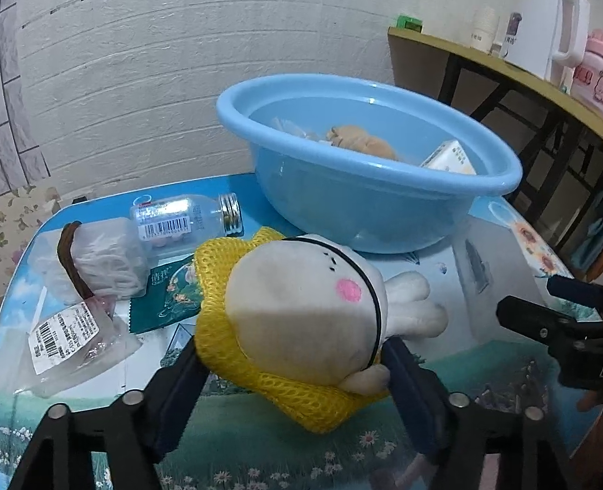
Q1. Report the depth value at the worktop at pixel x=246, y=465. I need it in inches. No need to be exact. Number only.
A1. 4

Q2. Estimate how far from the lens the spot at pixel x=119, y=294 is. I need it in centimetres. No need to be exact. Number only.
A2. 16

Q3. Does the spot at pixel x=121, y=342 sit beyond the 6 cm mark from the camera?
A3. Yes

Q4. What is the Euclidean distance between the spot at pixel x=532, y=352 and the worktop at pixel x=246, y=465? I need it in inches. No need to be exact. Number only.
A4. 8

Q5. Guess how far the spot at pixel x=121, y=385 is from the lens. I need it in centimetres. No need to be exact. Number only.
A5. 12

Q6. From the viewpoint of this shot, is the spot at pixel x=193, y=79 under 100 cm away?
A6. Yes

